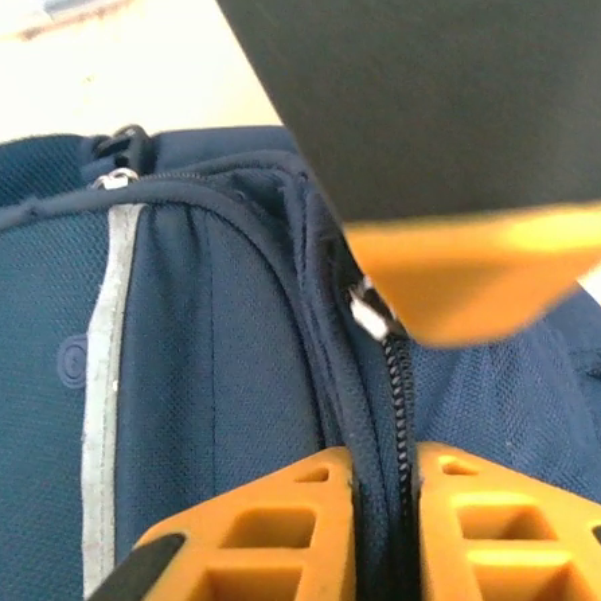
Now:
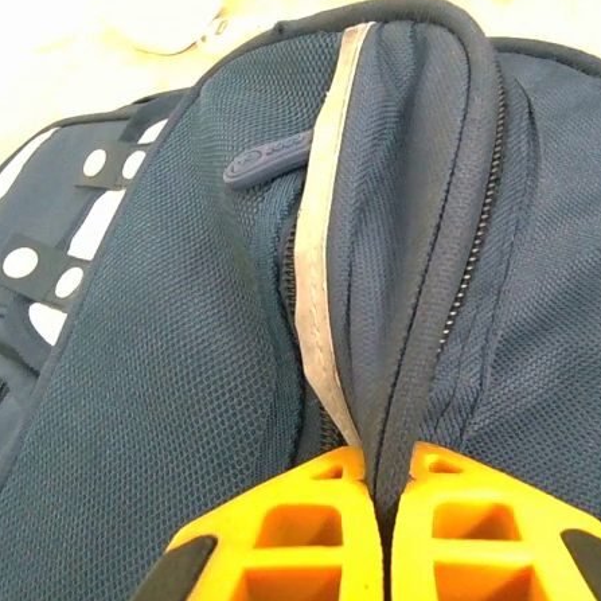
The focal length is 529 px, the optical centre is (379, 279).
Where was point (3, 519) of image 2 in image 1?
out of view
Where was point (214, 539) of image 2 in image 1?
on the gripper
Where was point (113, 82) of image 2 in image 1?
out of view
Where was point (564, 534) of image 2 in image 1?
on the gripper
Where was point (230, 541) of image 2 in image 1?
on the gripper
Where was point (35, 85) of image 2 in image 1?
out of view
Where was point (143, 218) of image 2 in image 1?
out of view
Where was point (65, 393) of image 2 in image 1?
out of view
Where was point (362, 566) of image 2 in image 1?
on the gripper
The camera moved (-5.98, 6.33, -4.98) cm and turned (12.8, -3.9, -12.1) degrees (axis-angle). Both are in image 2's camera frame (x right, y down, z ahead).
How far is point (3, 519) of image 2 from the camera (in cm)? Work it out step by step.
In image 1: out of view, so can't triangulate
Estimated depth ≈ 13.5 cm
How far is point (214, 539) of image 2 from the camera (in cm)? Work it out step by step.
In image 1: it moves with the camera, so can't triangulate
Estimated depth ≈ 6.2 cm
